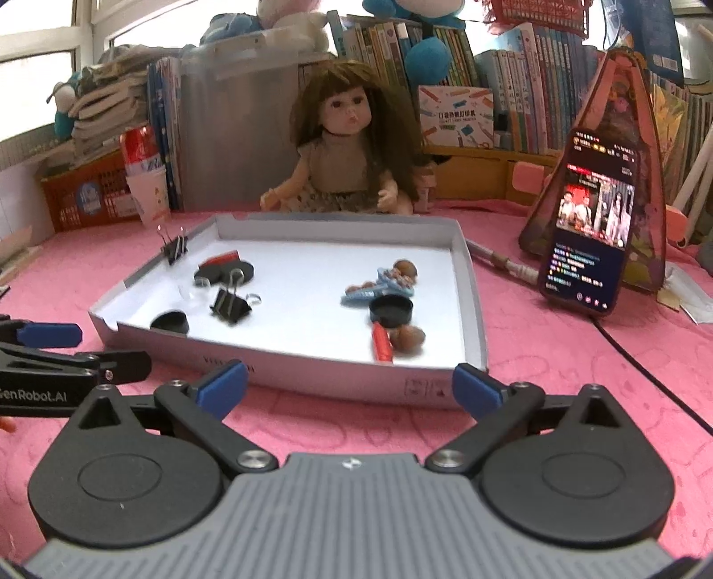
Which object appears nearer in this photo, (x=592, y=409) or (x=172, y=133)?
(x=592, y=409)

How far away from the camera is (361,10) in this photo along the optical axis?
0.42m

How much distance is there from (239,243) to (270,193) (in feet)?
0.26

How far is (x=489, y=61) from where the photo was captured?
0.41m

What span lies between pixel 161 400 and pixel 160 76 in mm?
608

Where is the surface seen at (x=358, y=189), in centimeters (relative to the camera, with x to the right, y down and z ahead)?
(0.9, -12.5, 43.2)

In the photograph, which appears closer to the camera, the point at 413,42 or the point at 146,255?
the point at 146,255

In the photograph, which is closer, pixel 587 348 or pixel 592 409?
pixel 592 409

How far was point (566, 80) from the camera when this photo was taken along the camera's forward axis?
0.40 metres

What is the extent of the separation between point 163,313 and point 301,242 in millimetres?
180

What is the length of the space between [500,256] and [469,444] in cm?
28.4

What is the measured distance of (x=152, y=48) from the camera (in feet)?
1.32

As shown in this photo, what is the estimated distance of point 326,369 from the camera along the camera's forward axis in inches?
6.99

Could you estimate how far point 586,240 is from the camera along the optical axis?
0.24 meters

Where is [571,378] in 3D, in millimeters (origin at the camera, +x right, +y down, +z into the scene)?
(152, 66, 188)

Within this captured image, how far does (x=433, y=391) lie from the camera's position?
173mm

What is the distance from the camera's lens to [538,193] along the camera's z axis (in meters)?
0.34
